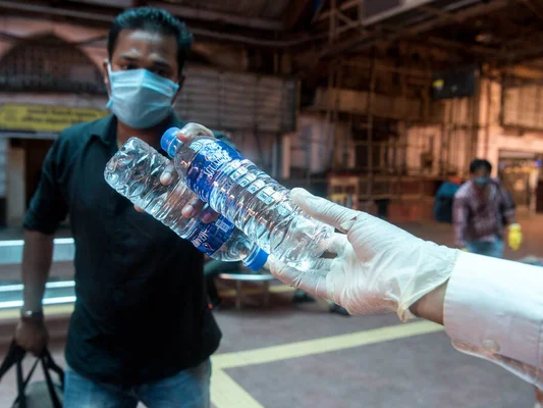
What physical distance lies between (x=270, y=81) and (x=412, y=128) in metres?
6.27

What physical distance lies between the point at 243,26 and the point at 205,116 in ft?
8.82

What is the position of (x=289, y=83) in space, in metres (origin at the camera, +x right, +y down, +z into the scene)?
(0.53, -3.55, 12.70)

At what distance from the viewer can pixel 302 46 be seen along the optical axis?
498 inches

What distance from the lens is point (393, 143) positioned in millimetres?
15311

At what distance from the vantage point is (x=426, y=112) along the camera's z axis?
15909 millimetres

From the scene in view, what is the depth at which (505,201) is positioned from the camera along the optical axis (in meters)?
5.01

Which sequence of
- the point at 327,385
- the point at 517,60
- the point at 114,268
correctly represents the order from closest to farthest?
the point at 114,268 < the point at 327,385 < the point at 517,60

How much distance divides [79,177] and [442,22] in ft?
33.4

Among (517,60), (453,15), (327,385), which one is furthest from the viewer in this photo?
(517,60)

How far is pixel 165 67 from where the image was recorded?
165 cm

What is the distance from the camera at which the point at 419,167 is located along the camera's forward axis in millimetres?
16027

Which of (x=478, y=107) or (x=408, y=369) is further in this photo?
(x=478, y=107)

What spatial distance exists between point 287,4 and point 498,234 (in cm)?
895

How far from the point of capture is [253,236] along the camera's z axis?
156 cm

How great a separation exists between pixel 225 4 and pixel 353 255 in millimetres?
11438

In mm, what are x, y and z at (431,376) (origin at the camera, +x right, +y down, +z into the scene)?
(1267, 1370, 3461)

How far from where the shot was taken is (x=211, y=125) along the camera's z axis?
37.6ft

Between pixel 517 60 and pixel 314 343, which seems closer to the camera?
pixel 314 343

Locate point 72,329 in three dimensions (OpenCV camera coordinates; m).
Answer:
(-0.71, 0.45, 1.53)

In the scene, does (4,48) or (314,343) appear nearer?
(314,343)

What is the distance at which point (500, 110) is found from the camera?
17110 millimetres

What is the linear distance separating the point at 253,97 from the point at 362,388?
10.1m
